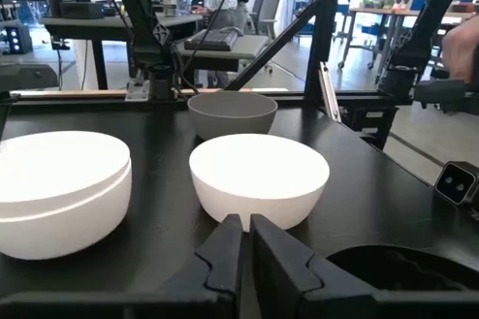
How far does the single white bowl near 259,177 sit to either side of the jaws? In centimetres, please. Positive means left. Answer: -4.5
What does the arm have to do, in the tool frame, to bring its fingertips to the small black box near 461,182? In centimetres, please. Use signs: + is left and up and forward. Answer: (-28.9, -8.4, 26.2)
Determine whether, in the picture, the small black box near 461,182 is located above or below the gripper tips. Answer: above
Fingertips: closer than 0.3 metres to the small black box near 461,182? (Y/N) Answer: N
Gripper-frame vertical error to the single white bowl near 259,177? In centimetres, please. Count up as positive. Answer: -9.2
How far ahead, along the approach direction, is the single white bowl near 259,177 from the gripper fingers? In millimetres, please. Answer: 301
